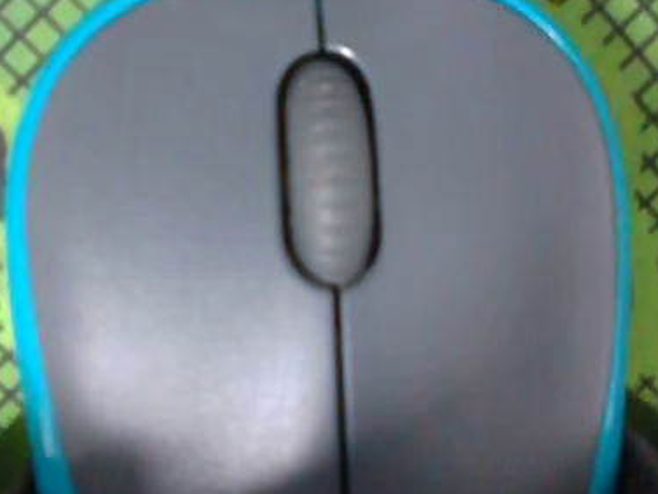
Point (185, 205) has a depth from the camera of 10.0 cm.
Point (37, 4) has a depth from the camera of 12.4 cm.
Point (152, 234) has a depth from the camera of 9.9 cm.
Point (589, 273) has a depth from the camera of 10.2 cm.
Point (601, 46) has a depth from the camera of 13.3 cm.
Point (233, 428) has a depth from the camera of 9.9 cm.
